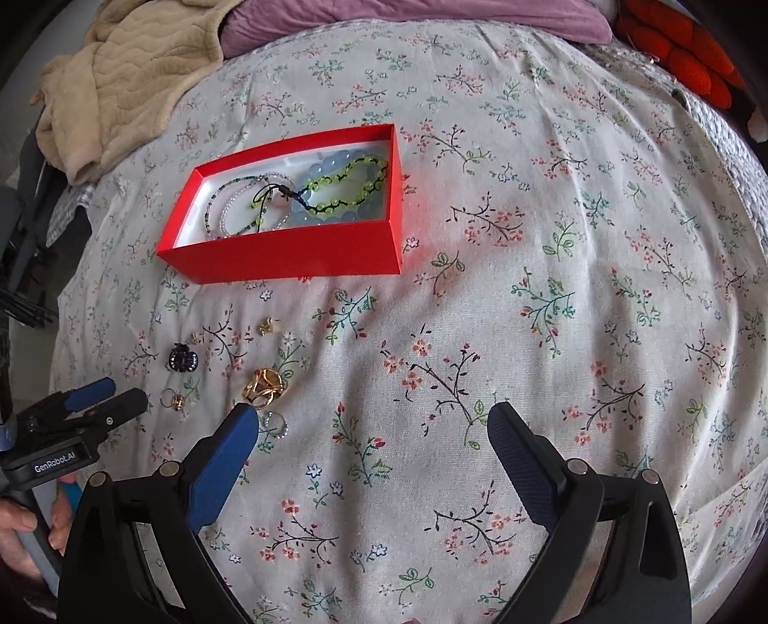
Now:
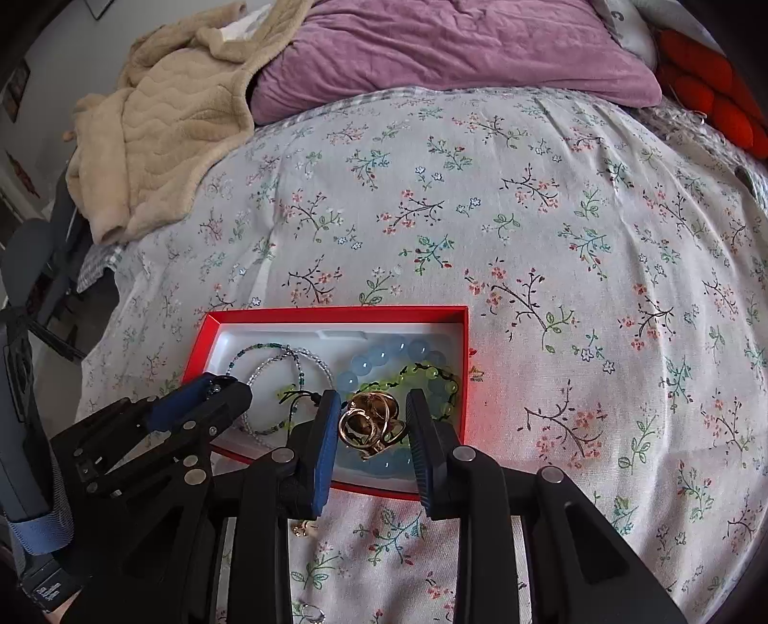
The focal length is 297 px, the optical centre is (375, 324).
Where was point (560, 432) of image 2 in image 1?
[484, 224]
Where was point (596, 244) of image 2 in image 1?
[513, 114]
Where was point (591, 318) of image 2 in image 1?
[505, 156]
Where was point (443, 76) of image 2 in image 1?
[398, 10]
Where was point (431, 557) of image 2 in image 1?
[382, 324]
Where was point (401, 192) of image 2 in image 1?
[352, 86]
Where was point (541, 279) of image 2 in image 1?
[462, 131]
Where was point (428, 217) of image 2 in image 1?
[373, 101]
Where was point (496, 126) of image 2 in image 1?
[435, 41]
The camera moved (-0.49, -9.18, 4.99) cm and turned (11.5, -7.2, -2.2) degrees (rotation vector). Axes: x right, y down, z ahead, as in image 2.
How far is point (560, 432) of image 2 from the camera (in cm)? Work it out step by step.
Same point in image 1: (484, 224)
Lens distortion: too large to triangulate
Depth by eye ≈ 13.9 cm
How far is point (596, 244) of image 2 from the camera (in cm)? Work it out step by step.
Same point in image 1: (513, 114)
Lens distortion: too large to triangulate
Depth by eye ≈ 17.9 cm
